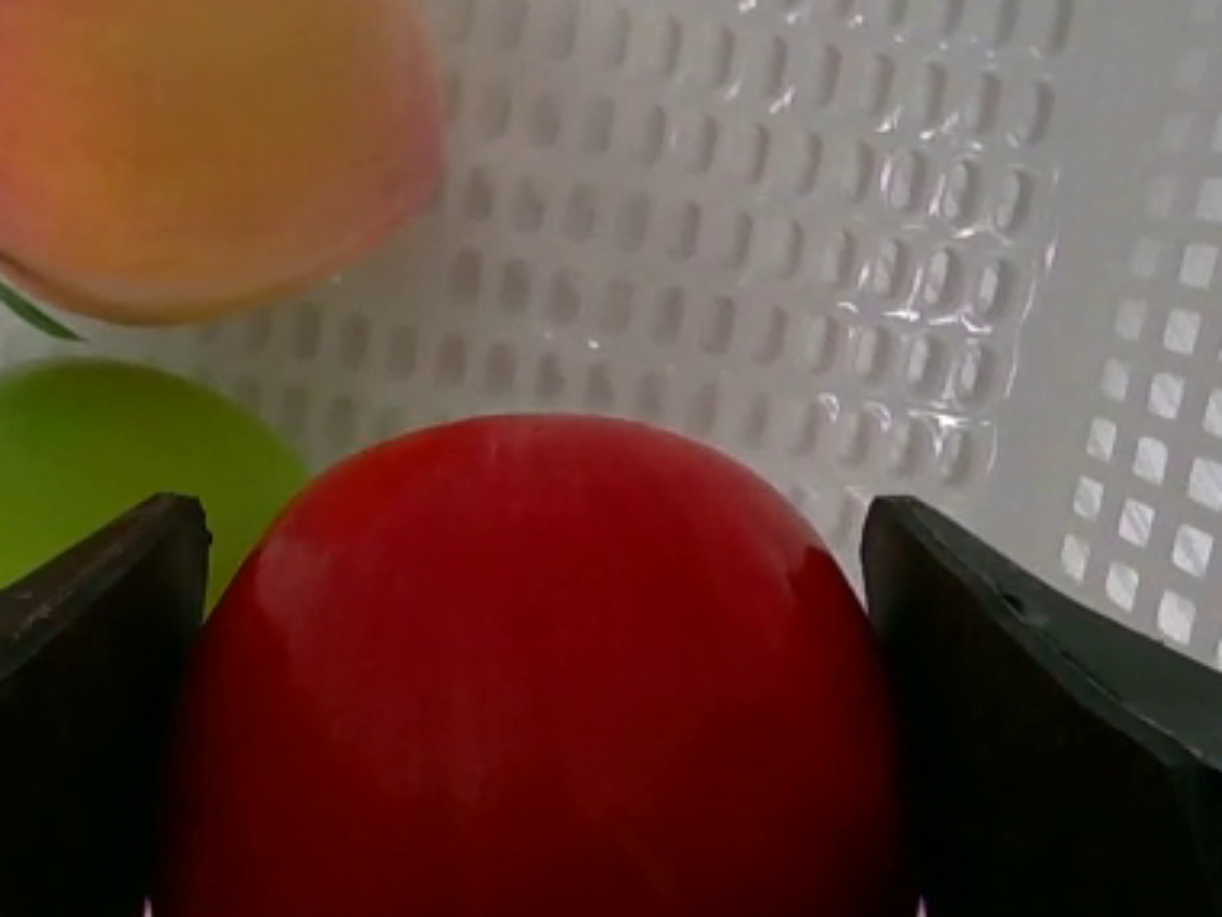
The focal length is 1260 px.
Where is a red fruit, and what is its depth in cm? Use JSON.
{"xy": [532, 834], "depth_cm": 8.9}
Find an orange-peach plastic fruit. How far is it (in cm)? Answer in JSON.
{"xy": [181, 98], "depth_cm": 16.1}
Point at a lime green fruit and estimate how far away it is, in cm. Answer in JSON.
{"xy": [27, 458], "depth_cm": 17.6}
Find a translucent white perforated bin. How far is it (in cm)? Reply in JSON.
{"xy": [1017, 1], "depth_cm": 21.9}
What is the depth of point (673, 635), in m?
0.098
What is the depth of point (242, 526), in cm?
13.0
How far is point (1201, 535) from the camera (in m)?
0.186
